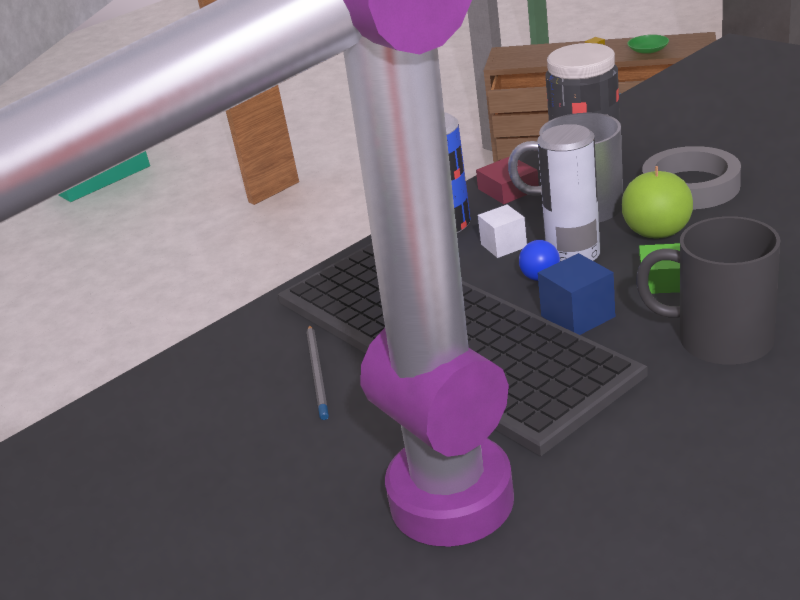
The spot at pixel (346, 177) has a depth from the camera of 343.6 centimetres.
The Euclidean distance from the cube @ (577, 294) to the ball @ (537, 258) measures 9.3 centimetres.
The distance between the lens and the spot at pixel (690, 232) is 87.6 centimetres.
